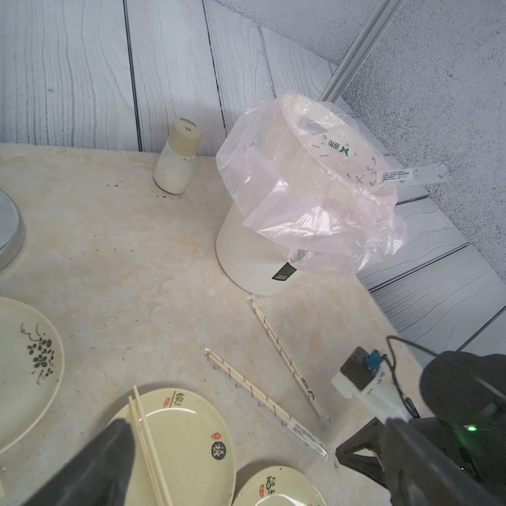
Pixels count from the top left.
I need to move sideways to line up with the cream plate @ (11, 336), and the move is 10 in to the left.
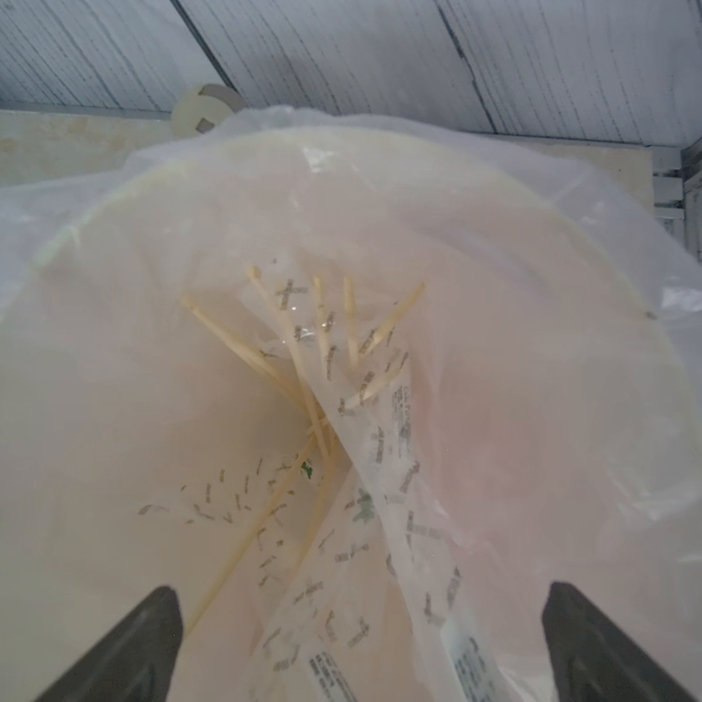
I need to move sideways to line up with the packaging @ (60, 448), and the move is 4 in to the left.
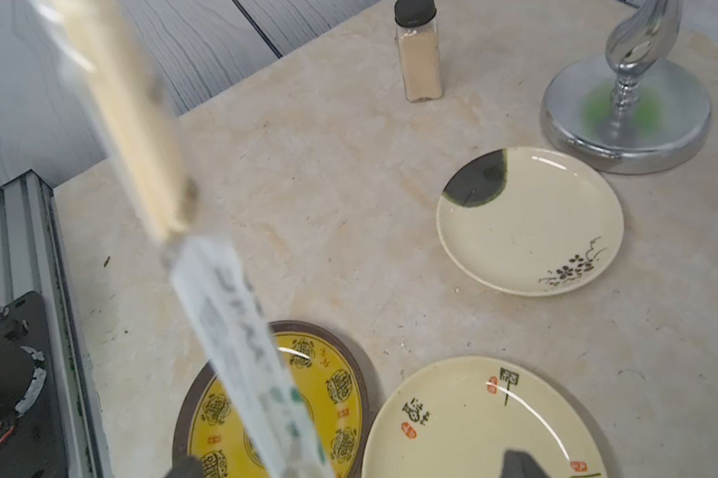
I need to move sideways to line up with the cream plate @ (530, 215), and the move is 6 in to the right.
